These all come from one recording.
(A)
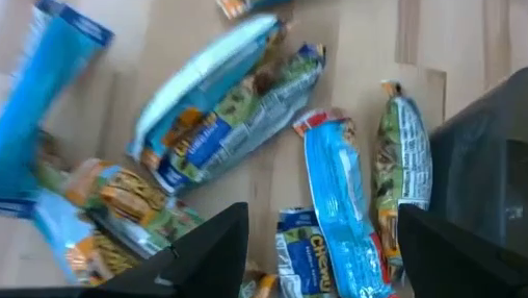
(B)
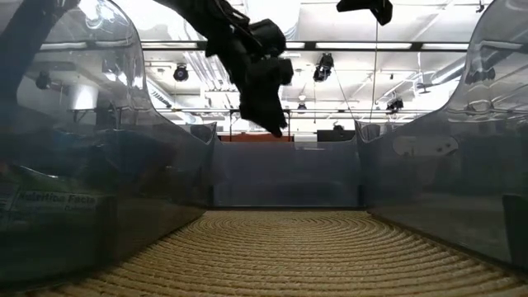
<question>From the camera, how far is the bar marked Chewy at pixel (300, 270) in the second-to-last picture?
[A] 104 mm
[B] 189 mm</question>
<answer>B</answer>
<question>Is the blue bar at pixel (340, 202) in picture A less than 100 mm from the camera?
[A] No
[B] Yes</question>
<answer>A</answer>
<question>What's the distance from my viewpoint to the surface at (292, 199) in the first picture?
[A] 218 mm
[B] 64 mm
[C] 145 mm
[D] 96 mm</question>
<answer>A</answer>
